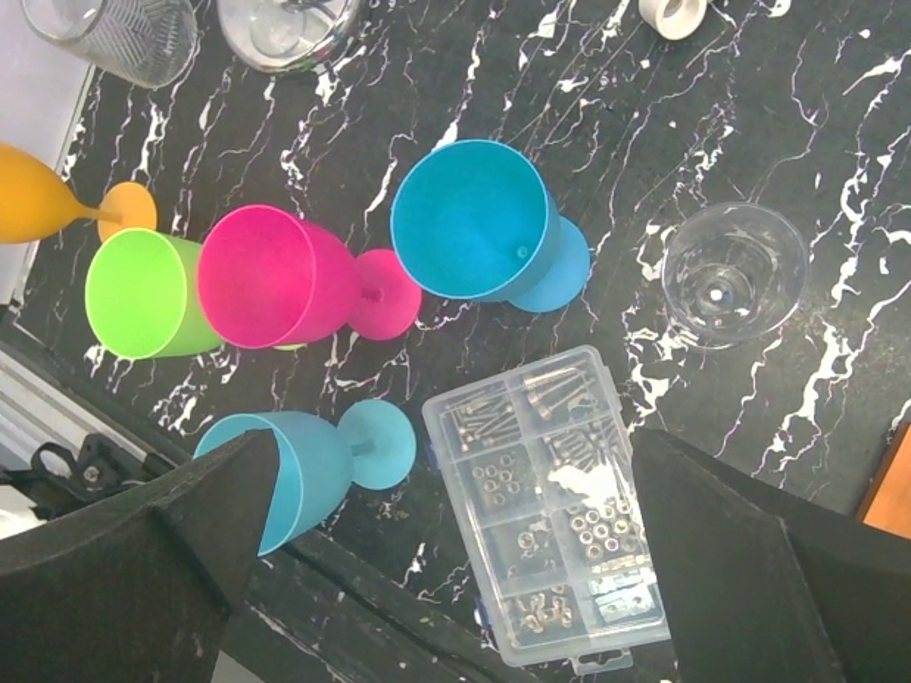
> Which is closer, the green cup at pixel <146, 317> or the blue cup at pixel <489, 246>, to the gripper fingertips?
That's the blue cup.
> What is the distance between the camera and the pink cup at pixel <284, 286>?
I'd estimate 44.4 centimeters.
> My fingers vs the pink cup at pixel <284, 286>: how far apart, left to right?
11.8 centimeters left, more or less.
